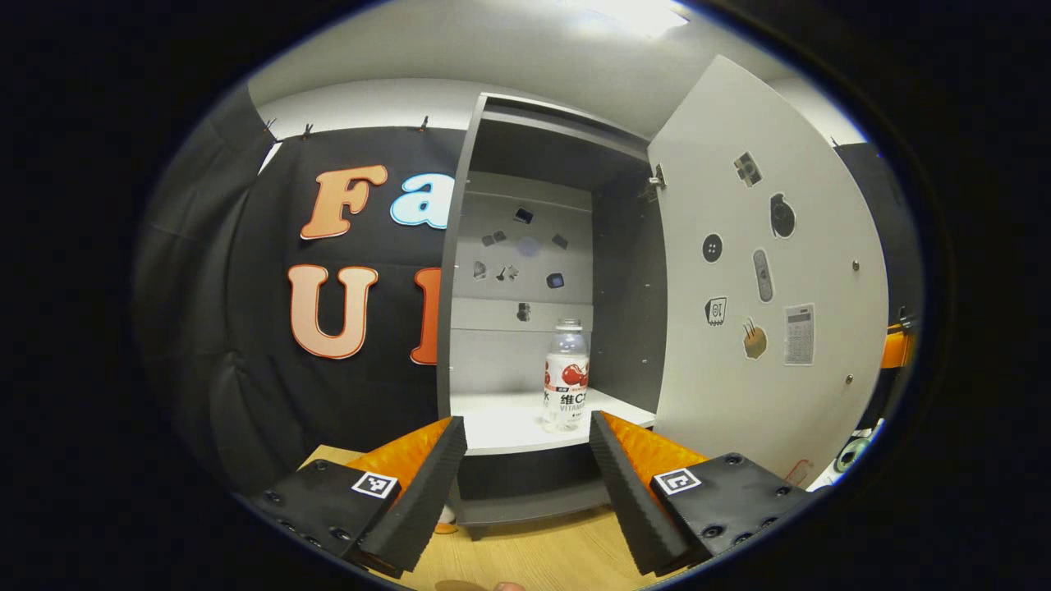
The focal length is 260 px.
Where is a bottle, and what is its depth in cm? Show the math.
Position in the image: (567, 366)
Edges: (544, 374), (588, 376)
Apparent size = sqrt((588 - 544)^2 + (376 - 374)^2) = 44 px
True size ≈ 6.4 cm
Distance = focal length * true size / apparent size = 260 * 6.4 / 44 = 37.8 cm
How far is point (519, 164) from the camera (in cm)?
56.7
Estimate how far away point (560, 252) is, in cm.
65.9
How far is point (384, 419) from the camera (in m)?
0.630
